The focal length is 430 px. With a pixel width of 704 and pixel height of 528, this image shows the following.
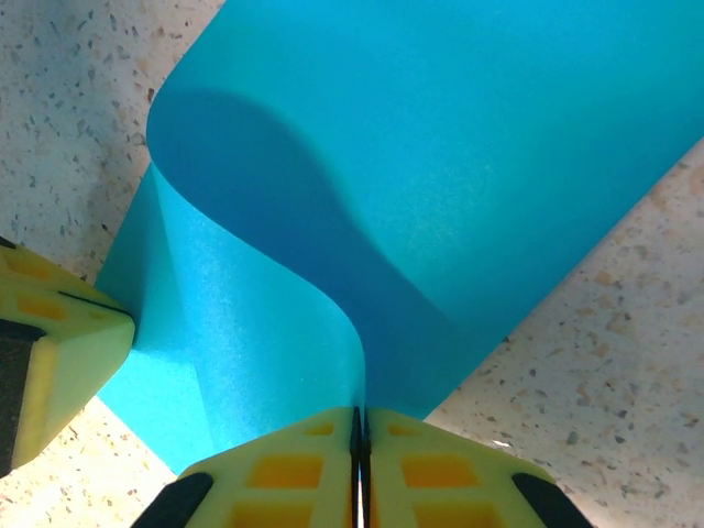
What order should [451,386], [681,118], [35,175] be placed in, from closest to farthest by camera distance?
[681,118]
[451,386]
[35,175]

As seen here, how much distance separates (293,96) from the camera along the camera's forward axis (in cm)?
9.6

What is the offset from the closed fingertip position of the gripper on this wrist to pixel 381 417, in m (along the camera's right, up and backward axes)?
(0.004, 0.006, 0.012)

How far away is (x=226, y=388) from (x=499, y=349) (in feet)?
0.238

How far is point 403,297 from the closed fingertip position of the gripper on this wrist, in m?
0.030

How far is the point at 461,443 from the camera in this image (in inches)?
2.78

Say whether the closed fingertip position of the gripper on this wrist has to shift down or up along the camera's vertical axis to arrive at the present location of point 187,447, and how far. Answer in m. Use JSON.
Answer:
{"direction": "down", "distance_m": 0.020}

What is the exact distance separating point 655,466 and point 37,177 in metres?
0.176

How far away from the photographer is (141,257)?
0.120m

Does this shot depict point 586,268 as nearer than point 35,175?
Yes

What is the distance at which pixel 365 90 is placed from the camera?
90 mm

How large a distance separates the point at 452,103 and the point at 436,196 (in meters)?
0.018

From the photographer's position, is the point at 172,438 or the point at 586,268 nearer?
the point at 586,268

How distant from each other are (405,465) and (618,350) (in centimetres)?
5.0

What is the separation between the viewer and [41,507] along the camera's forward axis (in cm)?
16.3

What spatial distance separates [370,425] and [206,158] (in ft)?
0.240

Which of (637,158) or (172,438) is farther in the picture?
(172,438)

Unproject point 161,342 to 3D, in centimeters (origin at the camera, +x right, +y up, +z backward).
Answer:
(-5.6, -2.1, -12.4)

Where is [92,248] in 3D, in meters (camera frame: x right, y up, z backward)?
(-0.077, 0.006, -0.127)

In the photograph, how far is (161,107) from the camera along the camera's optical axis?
0.107 metres

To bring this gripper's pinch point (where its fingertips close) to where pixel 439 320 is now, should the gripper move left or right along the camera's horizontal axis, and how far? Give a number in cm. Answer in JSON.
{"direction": "right", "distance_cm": 1.7}

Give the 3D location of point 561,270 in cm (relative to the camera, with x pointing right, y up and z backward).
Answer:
(4.1, 0.0, -8.5)

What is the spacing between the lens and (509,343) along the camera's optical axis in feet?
0.302

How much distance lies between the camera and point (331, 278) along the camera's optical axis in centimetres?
10.1

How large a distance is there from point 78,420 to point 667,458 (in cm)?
16.8

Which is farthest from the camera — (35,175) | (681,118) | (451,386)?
(35,175)

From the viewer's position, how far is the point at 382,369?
10.0cm
